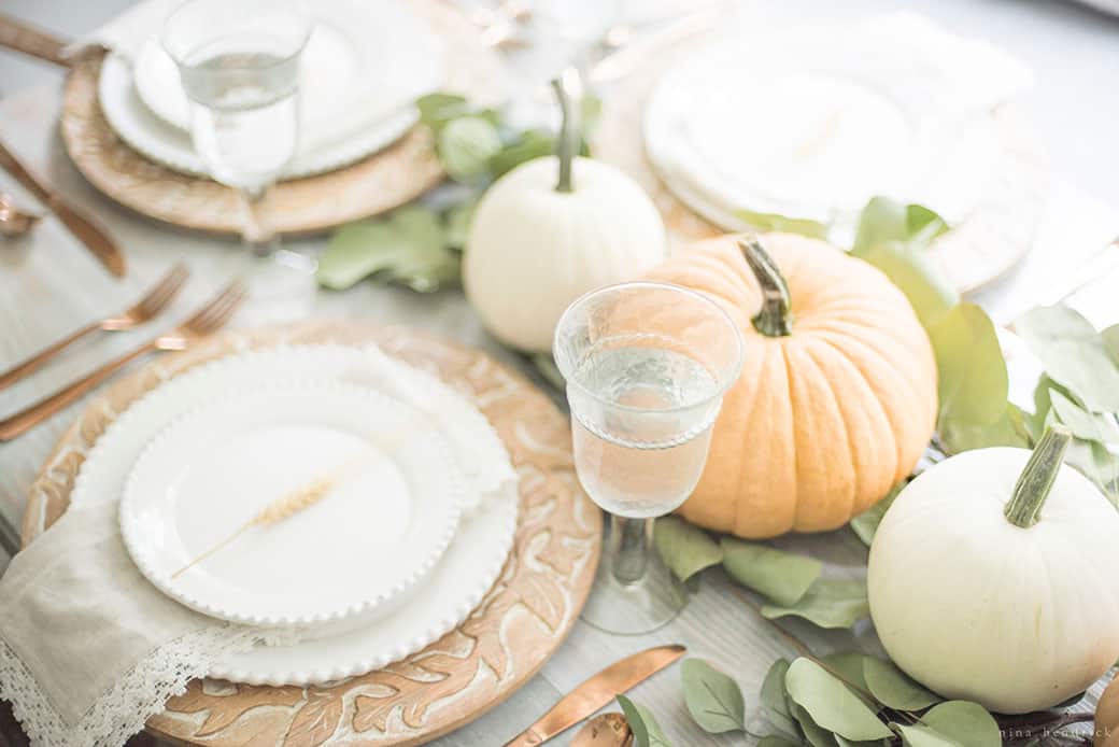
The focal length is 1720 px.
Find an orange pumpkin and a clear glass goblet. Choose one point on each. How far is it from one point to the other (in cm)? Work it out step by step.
Orange pumpkin: pixel (809, 384), depth: about 98.4 cm
Clear glass goblet: pixel (643, 426), depth: about 89.7 cm
Offset in the image plane: about 10.1 cm
Depth offset = 98.4 - 89.7 = 8.7 cm
Straight-line distance = sqrt(offset in the image plane^2 + depth offset^2) = sqrt(10.1^2 + 8.7^2) = 13.3 cm
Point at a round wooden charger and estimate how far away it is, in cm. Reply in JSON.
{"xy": [953, 249], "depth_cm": 118.2}
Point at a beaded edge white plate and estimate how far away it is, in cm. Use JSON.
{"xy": [356, 643], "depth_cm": 95.3}
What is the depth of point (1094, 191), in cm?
130.0
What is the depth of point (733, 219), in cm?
119.5
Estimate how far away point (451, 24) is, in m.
1.399
